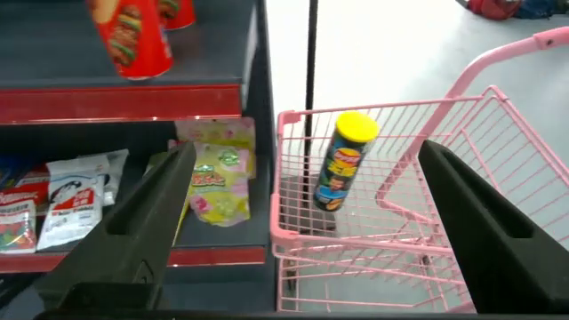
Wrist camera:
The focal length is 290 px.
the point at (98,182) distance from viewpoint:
71 centimeters
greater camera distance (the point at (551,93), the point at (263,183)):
the point at (551,93)
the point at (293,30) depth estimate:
240 centimeters
